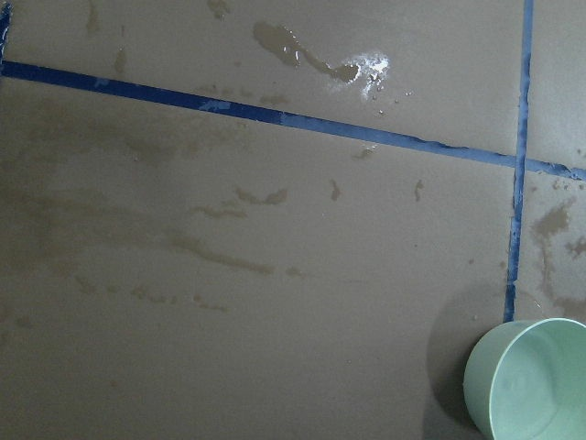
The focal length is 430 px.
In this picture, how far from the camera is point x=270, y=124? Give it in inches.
12.1 inches

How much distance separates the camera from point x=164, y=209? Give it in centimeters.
28.6 centimeters

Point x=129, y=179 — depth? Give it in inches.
11.1 inches

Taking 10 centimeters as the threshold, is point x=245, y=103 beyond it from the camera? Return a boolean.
true

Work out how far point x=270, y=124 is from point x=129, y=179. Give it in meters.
0.104 meters

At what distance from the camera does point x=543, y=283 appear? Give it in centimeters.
36.8 centimeters

